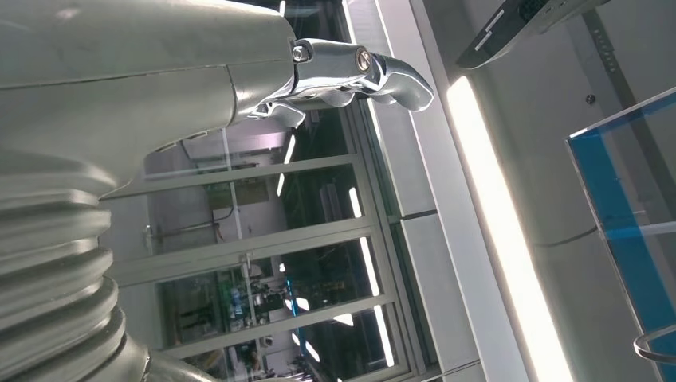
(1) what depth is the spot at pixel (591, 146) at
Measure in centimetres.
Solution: roughly 132.6 cm
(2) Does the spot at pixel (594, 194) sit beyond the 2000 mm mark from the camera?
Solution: no
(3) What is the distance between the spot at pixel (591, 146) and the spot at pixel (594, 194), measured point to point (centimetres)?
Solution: roughly 19.3 cm
